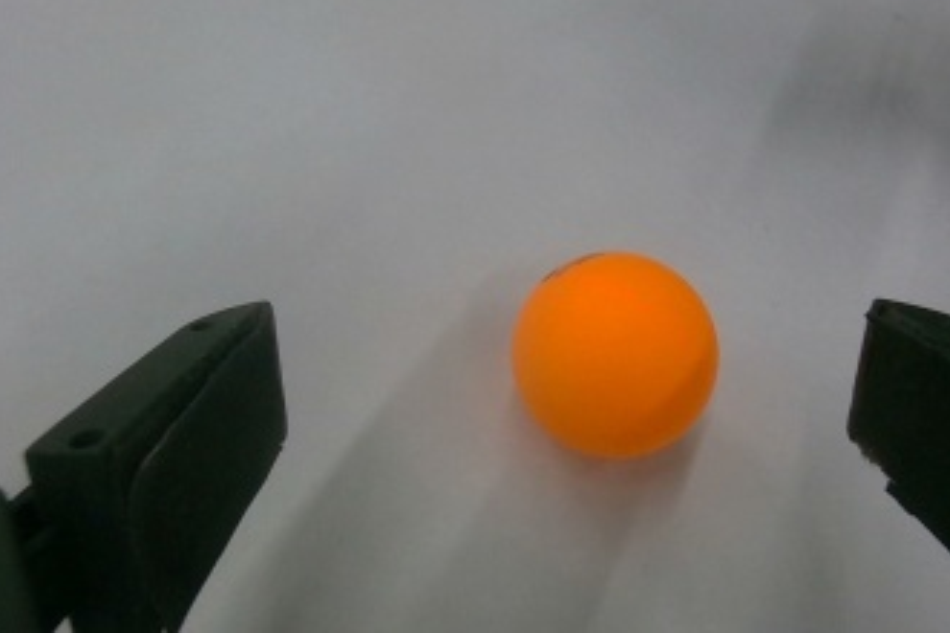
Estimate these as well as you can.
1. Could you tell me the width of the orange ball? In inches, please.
around 1.5 inches
